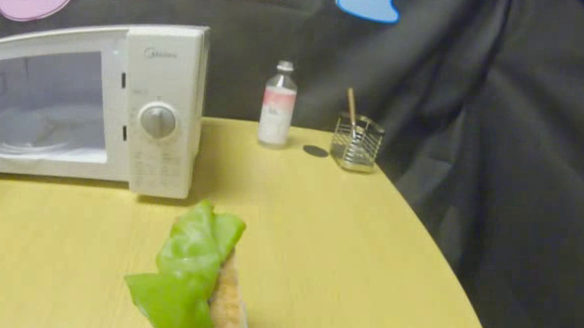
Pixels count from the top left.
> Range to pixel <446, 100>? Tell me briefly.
Its depth is about 31.4 in.
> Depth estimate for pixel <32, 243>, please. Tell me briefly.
Looks like 10.6 in.
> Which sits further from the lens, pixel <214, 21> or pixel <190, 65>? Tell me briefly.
Pixel <214, 21> sits farther back.
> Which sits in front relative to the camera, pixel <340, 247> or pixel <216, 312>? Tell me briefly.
Closer: pixel <216, 312>
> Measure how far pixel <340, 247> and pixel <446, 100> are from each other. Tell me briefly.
roughly 24.9 in
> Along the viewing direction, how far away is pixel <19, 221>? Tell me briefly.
Roughly 11.5 in.
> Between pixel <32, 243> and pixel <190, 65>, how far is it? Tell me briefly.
Estimated: 11.8 in.
